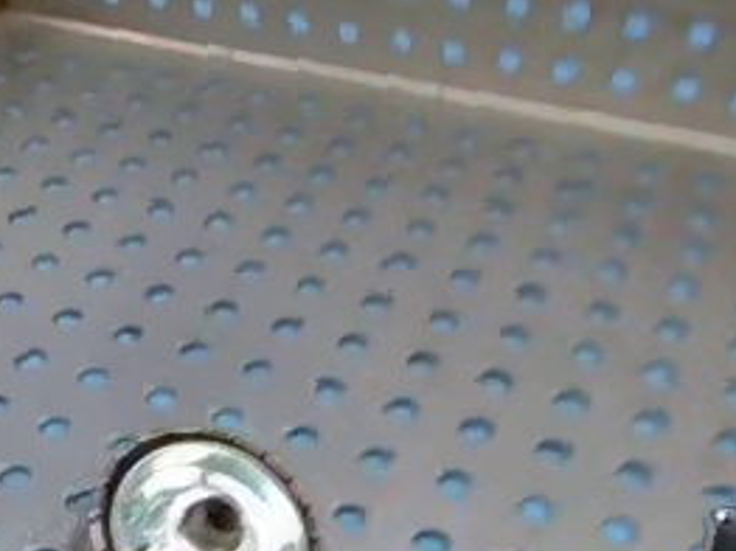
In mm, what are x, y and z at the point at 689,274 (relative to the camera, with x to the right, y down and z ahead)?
(75, 1, 277)

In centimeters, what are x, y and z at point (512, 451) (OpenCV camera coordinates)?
(2.8, 3.5, 22.5)

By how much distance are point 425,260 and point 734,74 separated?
10.4 centimetres

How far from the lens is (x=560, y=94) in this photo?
0.330 meters

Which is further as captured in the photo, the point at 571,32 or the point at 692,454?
the point at 571,32

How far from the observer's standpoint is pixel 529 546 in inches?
8.09

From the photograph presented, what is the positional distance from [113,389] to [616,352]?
0.360 feet

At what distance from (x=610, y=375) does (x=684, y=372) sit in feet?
0.052

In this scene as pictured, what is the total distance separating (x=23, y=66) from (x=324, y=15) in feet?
0.300

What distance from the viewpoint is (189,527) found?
6.71 inches

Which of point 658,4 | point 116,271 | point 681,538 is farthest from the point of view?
point 658,4

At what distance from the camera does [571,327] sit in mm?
258

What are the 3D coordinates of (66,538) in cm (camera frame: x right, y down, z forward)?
(-5.6, 4.8, 19.6)

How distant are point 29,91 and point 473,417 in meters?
0.173

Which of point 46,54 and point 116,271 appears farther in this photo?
point 46,54

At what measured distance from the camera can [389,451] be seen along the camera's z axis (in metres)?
0.221

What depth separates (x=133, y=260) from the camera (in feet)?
0.865

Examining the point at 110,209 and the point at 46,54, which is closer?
the point at 110,209

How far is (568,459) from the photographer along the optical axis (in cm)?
22.5

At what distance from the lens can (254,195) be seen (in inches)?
11.43

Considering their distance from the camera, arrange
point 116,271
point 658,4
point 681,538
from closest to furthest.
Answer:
point 681,538, point 116,271, point 658,4

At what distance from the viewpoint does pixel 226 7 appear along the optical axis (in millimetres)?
341

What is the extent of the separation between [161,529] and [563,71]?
0.202m
